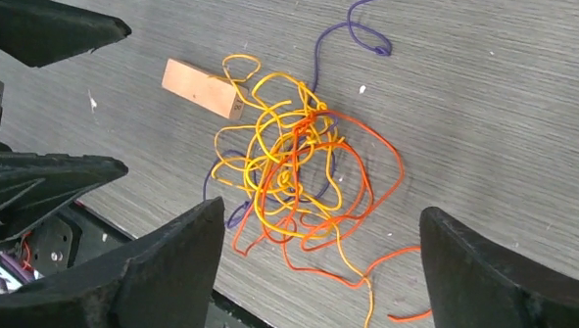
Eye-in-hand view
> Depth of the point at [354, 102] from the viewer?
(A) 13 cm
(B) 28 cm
B
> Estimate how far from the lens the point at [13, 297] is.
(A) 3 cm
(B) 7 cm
B
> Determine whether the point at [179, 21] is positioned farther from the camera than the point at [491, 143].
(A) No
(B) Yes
B
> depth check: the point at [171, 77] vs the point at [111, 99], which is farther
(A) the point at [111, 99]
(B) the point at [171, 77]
A
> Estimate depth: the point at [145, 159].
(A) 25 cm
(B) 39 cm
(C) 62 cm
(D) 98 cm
B
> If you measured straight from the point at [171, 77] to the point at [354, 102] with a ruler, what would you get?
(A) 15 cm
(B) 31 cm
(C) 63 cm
A
